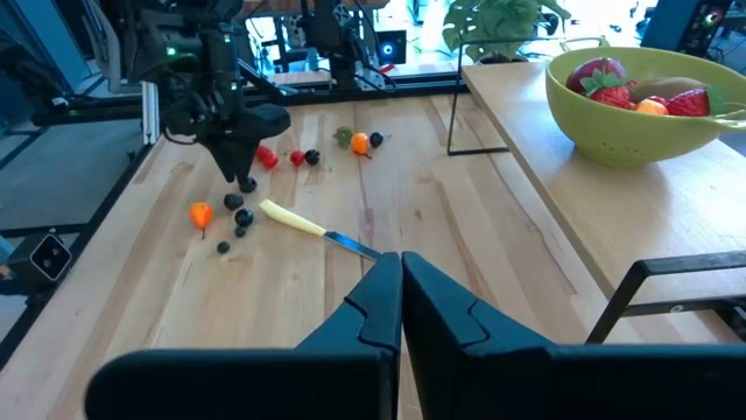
(1) In the image from the wrist camera, what shift lines the gripper up on the bowl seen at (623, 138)?
Solution: right 18.1 centimeters / up 0.5 centimeters
(2) Please say if the knife is on the left or right of the tool.
Solution: left
(3) how far ahead along the gripper direction is the knife
Solution: 38.1 centimeters
(4) What lateral offset separates the dark berry seen at (245, 216) from the gripper's fingertips?
Solution: left 17.8 centimeters
